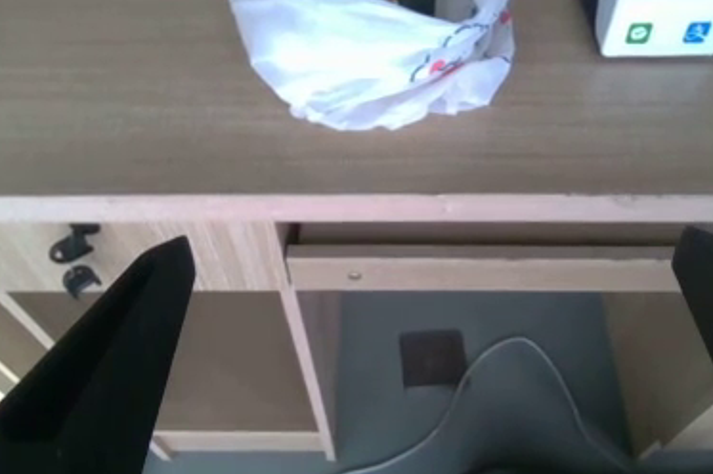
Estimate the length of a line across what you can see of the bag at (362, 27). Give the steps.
Actual span ≈ 19.7 cm
Endpoints: (239, 27), (511, 27)
Apparent span = 511 − 239 = 272 px
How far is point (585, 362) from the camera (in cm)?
110.9
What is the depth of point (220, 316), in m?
1.05
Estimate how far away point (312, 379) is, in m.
0.75
